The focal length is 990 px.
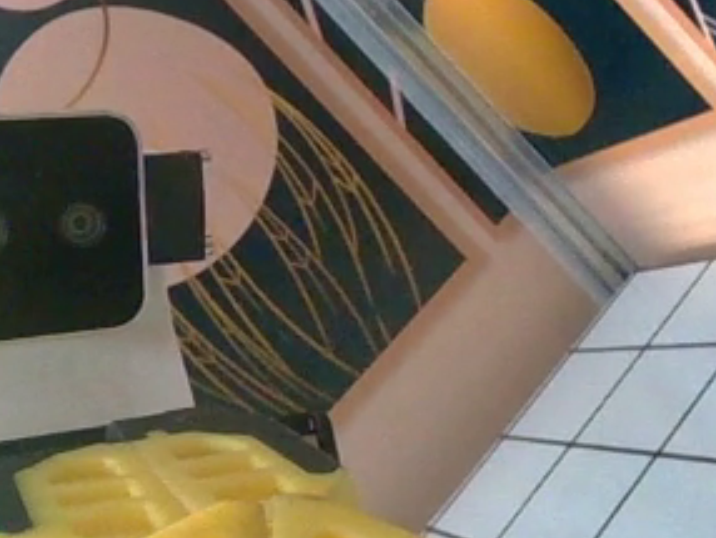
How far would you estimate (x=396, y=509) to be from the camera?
0.867 metres

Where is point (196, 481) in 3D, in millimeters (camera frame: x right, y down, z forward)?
(-24, 31, 145)

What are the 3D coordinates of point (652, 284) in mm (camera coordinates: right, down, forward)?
(249, 11, 879)

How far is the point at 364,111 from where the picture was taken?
915 millimetres

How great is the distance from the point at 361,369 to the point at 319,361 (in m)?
0.040

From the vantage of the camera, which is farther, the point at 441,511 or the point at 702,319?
the point at 441,511

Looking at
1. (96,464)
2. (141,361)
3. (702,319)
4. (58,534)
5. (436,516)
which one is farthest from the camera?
(436,516)

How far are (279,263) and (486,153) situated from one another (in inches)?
8.75

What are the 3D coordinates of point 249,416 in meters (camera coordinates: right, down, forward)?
(-0.020, 0.026, 0.178)

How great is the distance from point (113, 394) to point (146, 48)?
70.9 centimetres

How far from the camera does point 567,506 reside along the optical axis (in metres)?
0.704

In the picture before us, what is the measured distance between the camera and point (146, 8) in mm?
852

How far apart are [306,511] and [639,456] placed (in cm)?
63.7

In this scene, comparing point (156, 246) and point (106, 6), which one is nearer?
point (156, 246)

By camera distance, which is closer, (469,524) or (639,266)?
(469,524)

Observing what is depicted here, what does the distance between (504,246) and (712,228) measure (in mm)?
186

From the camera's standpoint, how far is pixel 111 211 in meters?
0.185

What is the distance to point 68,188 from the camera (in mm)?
180

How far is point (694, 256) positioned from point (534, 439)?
0.213 metres

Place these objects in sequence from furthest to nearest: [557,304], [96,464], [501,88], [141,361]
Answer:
[557,304]
[501,88]
[141,361]
[96,464]

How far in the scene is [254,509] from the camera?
8.8 cm

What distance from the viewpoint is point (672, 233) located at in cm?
88.8

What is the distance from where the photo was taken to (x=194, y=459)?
157 mm
